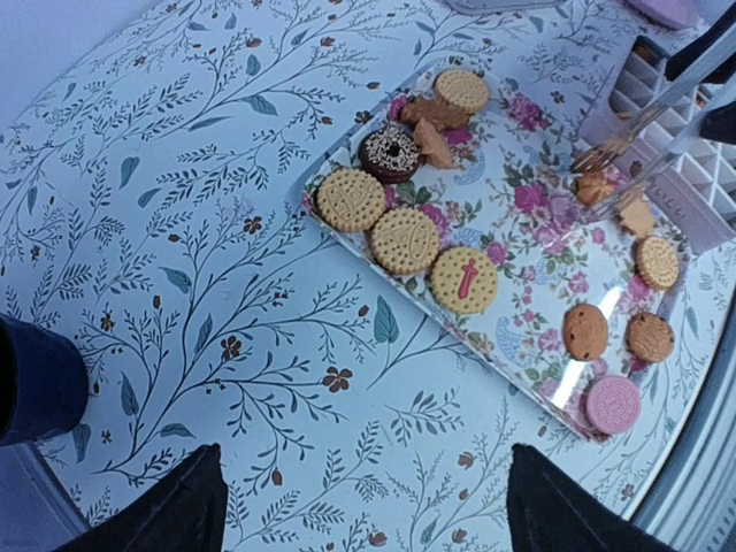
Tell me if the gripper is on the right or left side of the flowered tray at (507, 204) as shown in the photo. Left
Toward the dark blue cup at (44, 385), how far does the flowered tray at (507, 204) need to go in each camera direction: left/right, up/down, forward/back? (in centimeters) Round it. Left 32 cm, down 13 cm, back 10 cm
